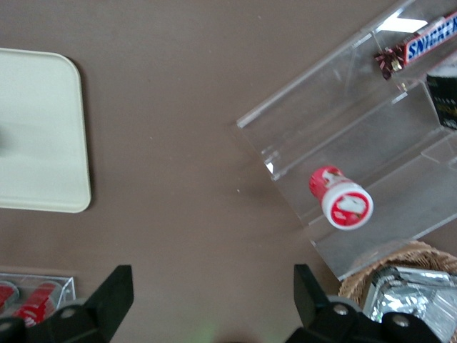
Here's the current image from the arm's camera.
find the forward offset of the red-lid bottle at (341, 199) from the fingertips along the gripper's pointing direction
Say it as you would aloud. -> one hundred fifty-seven millimetres
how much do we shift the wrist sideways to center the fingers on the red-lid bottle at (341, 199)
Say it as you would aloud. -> one hundred thirty-three millimetres right
